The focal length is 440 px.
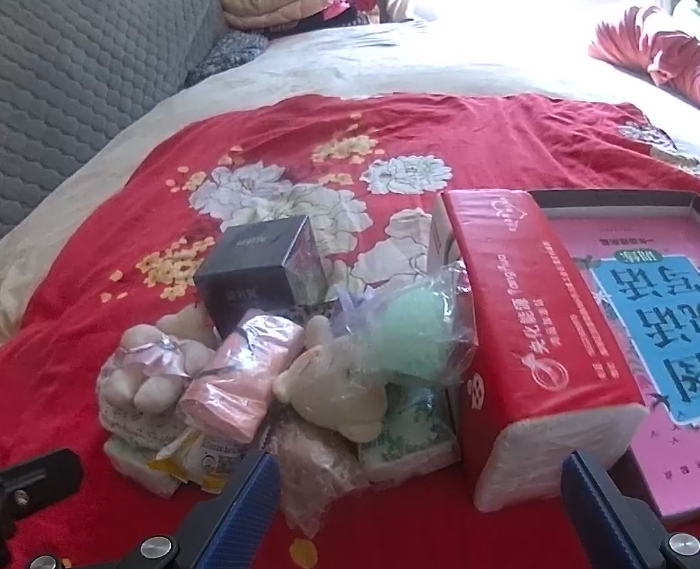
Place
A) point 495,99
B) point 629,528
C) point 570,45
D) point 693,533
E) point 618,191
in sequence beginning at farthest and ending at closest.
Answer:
point 570,45, point 495,99, point 618,191, point 693,533, point 629,528

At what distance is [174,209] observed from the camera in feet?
1.741

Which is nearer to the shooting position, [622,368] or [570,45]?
[622,368]

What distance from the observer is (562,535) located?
0.600 feet

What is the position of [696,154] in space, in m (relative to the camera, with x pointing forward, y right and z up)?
(0.516, 0.530, 0.230)

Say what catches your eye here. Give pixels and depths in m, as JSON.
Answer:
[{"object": "bed", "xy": [76, 206], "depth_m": 0.624}, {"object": "red pack", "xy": [540, 364], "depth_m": 0.169}]

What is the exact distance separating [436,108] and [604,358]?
58.1cm

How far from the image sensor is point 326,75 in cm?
95.9

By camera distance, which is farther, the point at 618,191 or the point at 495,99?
the point at 495,99

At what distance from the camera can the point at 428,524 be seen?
20.3 centimetres

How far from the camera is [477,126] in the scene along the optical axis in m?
0.600

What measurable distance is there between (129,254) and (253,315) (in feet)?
0.860

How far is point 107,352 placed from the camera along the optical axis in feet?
1.103

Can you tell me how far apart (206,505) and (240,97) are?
97.2 cm

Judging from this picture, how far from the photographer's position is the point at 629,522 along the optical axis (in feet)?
0.210

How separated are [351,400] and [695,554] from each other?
0.176 meters

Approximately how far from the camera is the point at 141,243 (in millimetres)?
470

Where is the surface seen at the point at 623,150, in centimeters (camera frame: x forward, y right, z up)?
(45.7, 33.1, 18.1)
